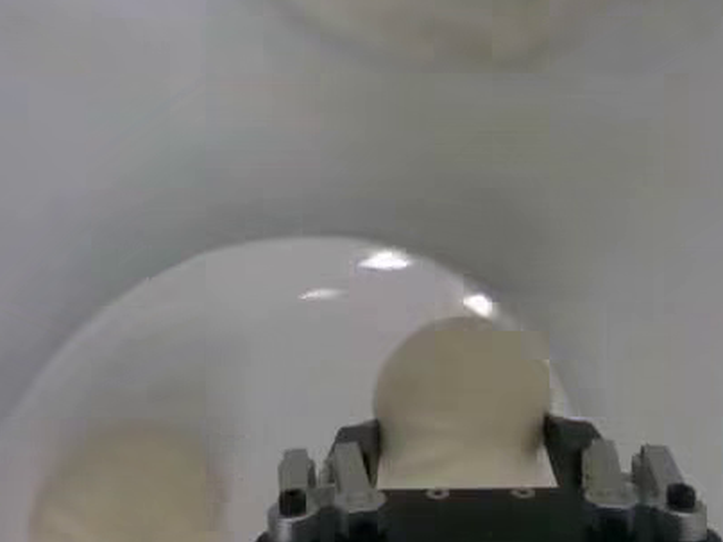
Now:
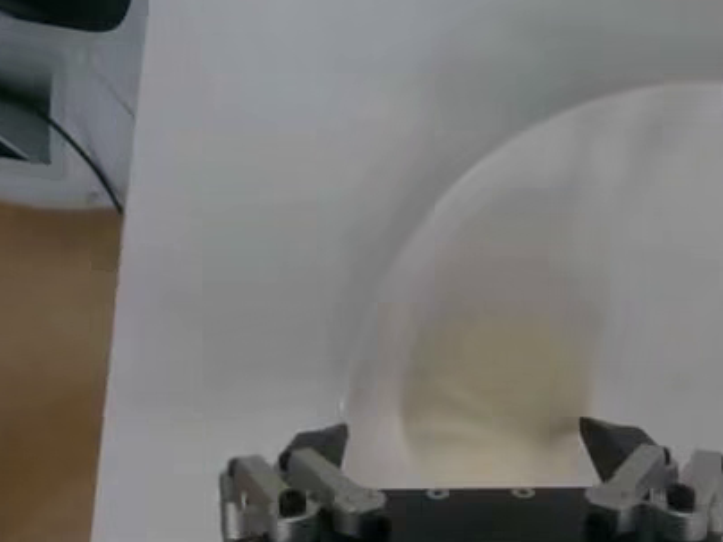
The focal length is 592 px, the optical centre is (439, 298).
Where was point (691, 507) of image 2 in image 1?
on the gripper
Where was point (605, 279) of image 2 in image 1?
[228, 398]
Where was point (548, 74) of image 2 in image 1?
[173, 231]
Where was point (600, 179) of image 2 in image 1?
[211, 321]
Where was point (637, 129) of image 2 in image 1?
[234, 283]
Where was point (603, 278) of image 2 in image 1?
[227, 397]
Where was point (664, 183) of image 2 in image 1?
[269, 319]
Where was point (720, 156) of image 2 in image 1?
[311, 297]
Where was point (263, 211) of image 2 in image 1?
out of view
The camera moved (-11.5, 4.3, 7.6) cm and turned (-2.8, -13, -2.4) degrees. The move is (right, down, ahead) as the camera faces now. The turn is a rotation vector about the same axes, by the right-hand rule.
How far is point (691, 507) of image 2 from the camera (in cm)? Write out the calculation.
In image 1: it moves with the camera, so can't triangulate
Depth by eye ≈ 15.2 cm
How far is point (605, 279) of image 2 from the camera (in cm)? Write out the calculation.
In image 1: (228, 398)
Lens distortion: small
Without the rotation = (228, 398) rotated by (2.8, 13, 2.4) degrees = (368, 358)
Shift in x = 368 − 605 = -237 px
Pixels from centre = 368 − 439 = -71 px
Depth = (focal length × move right − pixels from centre × move ahead) / shift = (592 × (-11.5) − (-71) × 7.6) / (-237) = (-6808 − (-539.6)) / (-237) = -6268.4 / (-237) = 26.4 cm
